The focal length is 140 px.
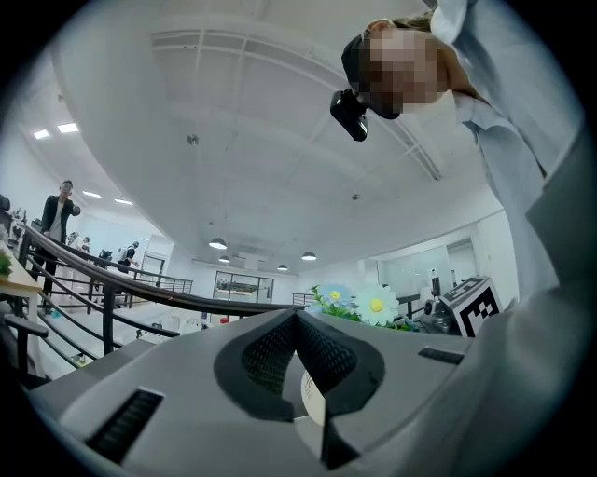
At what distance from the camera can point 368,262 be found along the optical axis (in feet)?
18.217

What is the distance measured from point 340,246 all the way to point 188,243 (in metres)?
6.104

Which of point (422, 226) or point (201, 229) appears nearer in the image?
point (422, 226)

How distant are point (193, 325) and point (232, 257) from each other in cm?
709.9

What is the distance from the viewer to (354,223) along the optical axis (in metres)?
4.597

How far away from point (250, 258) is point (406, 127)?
23.285 ft

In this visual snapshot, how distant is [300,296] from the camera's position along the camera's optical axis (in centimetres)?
658.1

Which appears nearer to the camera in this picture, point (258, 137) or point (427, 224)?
point (258, 137)

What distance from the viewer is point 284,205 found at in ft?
13.656

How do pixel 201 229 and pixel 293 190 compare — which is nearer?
pixel 293 190

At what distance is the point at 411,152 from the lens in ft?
6.474

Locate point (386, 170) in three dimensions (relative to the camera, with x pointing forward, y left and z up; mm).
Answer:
(2679, -1963, 1531)

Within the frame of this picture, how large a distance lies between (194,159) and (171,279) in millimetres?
4136

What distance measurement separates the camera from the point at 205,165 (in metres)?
2.711

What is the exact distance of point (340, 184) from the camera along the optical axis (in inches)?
129.42

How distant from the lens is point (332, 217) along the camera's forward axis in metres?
4.576

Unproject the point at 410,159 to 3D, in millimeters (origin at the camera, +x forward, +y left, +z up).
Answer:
(2282, -2365, 1662)
